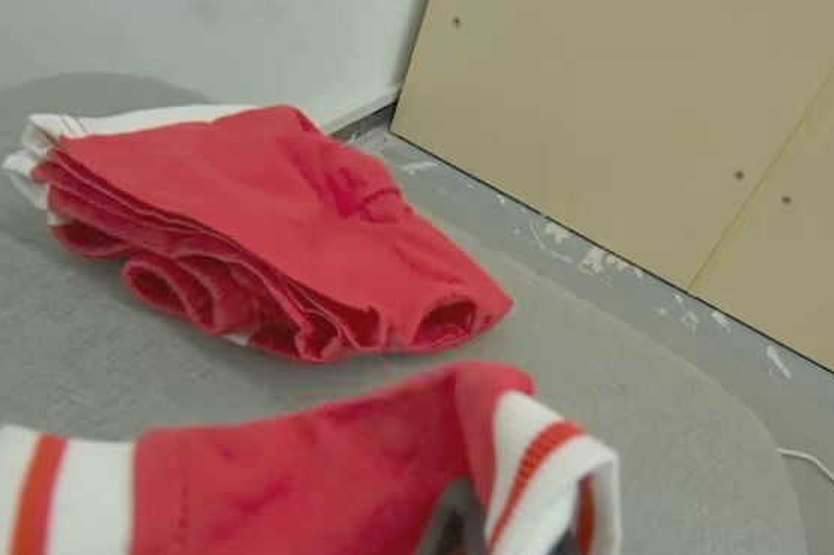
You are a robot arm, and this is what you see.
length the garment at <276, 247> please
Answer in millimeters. 164 mm
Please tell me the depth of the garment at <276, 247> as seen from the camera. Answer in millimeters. 256 mm
